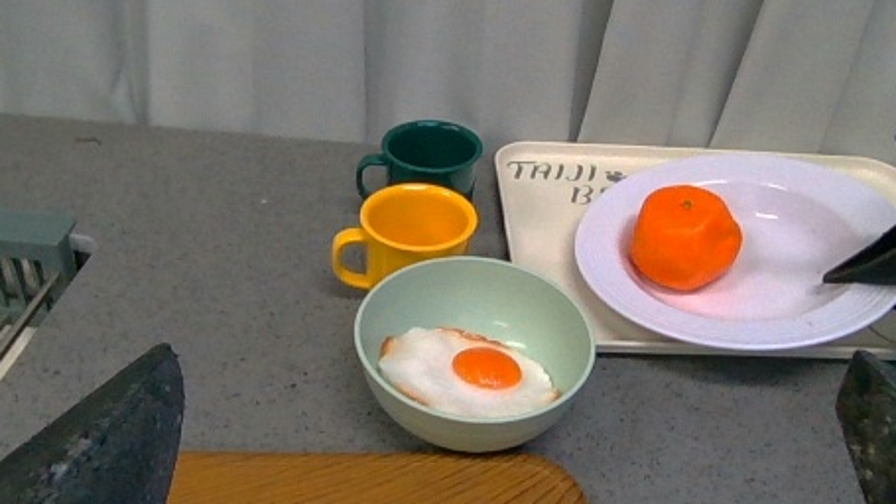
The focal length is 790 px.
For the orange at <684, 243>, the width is 0.07 metres.
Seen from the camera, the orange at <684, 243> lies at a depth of 0.53 metres.
